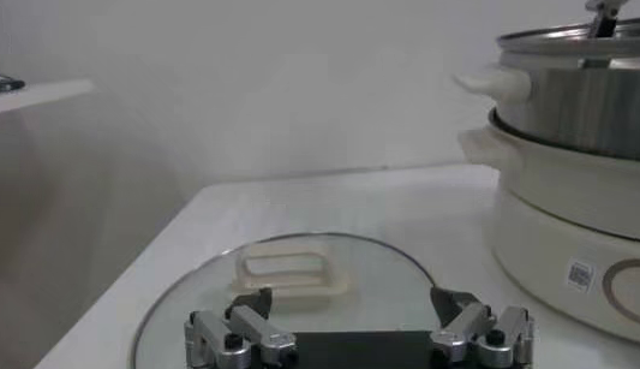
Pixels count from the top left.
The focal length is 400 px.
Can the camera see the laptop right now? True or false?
False
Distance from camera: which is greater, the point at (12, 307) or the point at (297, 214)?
In this photo, of the point at (12, 307) and the point at (297, 214), the more distant one is the point at (12, 307).
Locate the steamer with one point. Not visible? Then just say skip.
(604, 158)
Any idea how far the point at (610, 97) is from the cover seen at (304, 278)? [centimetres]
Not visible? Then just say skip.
The vector from the point at (610, 97) to the cover seen at (304, 278) has a length of 26.7 cm.
